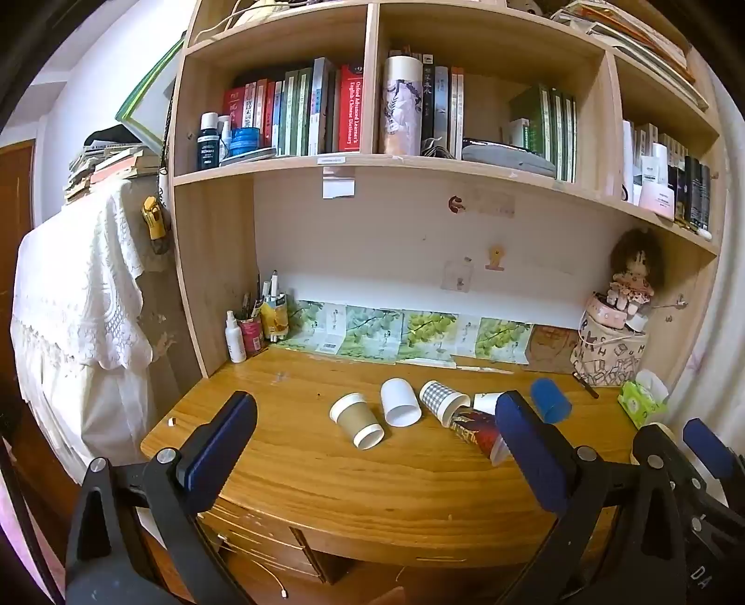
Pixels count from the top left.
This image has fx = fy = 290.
- Suppose someone rolled the blue cup at pixel 550,399 directly at the white cup at pixel 399,403. Would it head toward the left or right of the photo?
- Left.
- Which side of the blue cup at pixel 550,399, left or right, should a spoon go if it must sit between the blue cup at pixel 550,399 and the brown paper cup at pixel 355,420 in the picture?
- Left.
